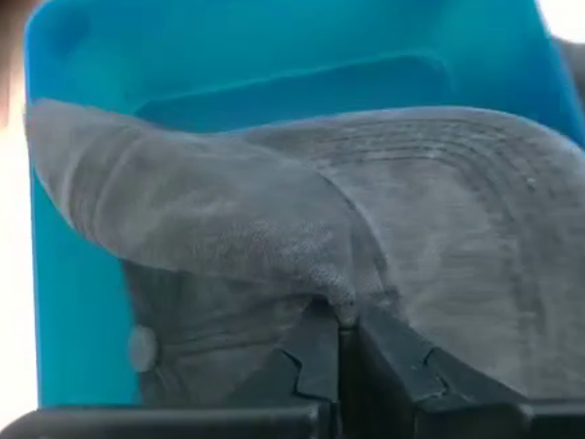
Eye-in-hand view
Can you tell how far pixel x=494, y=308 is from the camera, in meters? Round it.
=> 0.11 meters.
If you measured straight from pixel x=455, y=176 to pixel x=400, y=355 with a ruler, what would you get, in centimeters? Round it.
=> 7 centimeters.
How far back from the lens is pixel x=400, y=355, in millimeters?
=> 71 millimeters.
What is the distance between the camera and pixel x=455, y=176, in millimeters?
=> 123 millimeters.
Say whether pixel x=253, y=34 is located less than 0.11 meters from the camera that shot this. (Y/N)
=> N.
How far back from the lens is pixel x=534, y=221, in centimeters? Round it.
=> 12 centimeters.
